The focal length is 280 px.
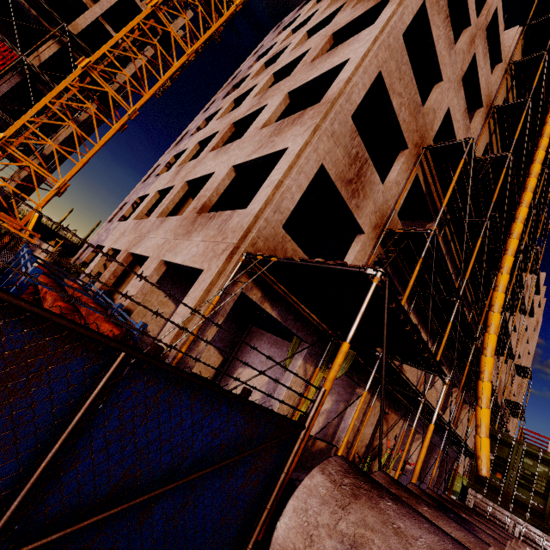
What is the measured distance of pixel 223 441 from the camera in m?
2.15

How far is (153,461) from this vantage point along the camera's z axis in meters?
1.80

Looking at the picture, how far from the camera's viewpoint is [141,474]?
176 cm

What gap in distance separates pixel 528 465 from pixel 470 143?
40.0 feet

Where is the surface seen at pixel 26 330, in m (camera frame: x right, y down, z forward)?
(-1.19, 0.26, 1.31)

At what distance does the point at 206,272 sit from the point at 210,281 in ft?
1.27

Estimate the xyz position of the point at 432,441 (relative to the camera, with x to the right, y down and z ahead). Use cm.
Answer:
(926, 976, 1614)

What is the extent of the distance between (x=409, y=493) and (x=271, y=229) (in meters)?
5.08

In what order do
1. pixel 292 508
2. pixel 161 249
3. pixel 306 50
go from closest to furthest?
pixel 292 508
pixel 161 249
pixel 306 50

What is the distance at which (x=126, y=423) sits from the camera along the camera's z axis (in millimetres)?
1666

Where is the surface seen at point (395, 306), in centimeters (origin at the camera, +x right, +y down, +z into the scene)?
(168, 44, 382)

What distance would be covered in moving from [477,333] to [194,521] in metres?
14.9

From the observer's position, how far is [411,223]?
13734 millimetres

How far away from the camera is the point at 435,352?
1495 centimetres

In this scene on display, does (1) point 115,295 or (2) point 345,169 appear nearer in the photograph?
(2) point 345,169

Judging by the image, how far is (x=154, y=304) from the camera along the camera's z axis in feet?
41.6

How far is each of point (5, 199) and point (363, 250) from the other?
2987 cm

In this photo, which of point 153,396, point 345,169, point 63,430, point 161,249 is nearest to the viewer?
point 63,430

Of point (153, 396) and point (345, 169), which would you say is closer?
point (153, 396)

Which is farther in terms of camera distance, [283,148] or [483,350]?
[483,350]

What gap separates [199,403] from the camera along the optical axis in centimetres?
198

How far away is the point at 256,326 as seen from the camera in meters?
15.9

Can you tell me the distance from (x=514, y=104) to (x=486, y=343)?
1281 cm
